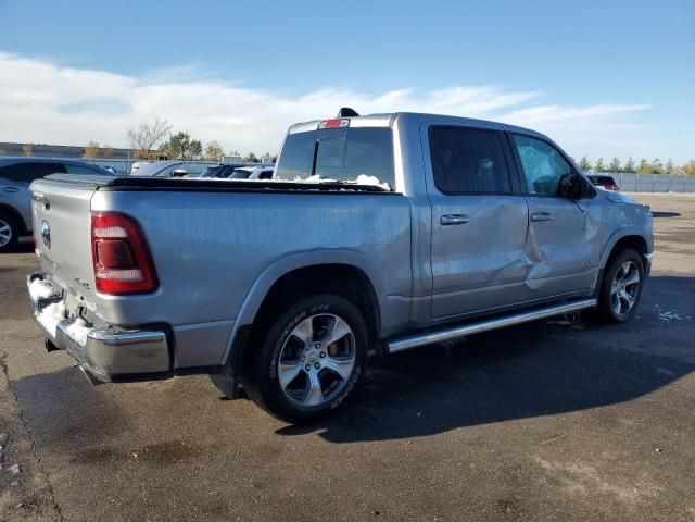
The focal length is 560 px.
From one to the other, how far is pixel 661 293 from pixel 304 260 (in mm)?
6523

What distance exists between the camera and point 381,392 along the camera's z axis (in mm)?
4117

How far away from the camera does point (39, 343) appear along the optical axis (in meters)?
5.10

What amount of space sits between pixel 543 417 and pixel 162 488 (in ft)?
7.92

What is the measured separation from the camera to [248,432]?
3.50 meters

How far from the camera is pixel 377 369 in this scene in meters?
4.61

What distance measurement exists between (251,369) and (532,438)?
176 cm

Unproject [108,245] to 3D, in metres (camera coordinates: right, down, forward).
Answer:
(-1.18, -0.08, 2.76)

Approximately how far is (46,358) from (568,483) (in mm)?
4082

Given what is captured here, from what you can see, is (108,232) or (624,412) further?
(624,412)

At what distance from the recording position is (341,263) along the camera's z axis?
3.50m

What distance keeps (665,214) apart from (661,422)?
24438mm

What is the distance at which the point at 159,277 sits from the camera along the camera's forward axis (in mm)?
2828

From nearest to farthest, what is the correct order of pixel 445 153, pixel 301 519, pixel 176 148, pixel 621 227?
pixel 301 519
pixel 445 153
pixel 621 227
pixel 176 148

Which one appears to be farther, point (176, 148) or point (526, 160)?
point (176, 148)

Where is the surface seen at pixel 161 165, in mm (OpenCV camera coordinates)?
(-7572, -3863, 22875)

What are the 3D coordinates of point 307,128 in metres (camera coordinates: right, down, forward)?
(-0.35, -1.18, 5.02)

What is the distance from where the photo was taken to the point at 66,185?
3.31 meters

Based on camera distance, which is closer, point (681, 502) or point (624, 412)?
point (681, 502)

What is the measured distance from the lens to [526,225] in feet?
15.3

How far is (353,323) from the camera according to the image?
364 centimetres

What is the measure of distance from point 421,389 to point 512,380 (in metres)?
0.77

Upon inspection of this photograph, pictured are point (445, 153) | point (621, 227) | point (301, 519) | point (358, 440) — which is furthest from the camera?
point (621, 227)
